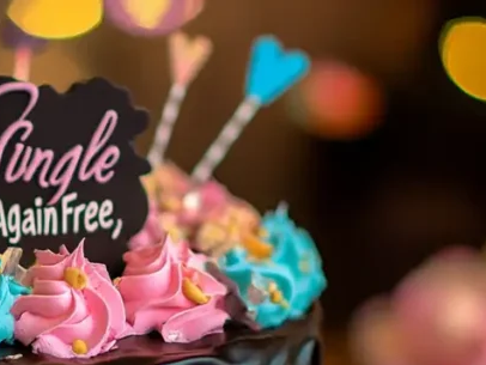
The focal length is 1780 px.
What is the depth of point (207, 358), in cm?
56.3
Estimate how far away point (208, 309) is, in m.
0.58
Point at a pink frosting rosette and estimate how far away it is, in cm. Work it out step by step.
Pixel: (70, 306)
Edges: (34, 265), (107, 350)
Size in the image = sqrt((107 - 34)**2 + (350 - 265)**2) = 112 px
Physical size ~ 3.6 cm
Distance from the camera = focal length * physical size / size in the image = 1780 * 3.6 / 112 = 57.2 cm
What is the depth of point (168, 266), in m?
0.59
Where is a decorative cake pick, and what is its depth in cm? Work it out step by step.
Pixel: (257, 96)
Edges: (195, 183), (287, 50)
Size in the image = sqrt((287 - 195)**2 + (183 - 50)**2) = 162 px
Physical size ~ 6.0 cm
Distance from the camera = focal length * physical size / size in the image = 1780 * 6.0 / 162 = 65.9 cm
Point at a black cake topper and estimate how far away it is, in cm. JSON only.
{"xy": [42, 169], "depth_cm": 59.2}
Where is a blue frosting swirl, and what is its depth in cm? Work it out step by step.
Pixel: (278, 272)
Edges: (268, 327), (286, 207)
Size in the image = sqrt((286 - 268)**2 + (327 - 207)**2) = 121 px
Physical size ~ 4.2 cm
Distance from the camera = focal length * physical size / size in the image = 1780 * 4.2 / 121 = 61.8 cm
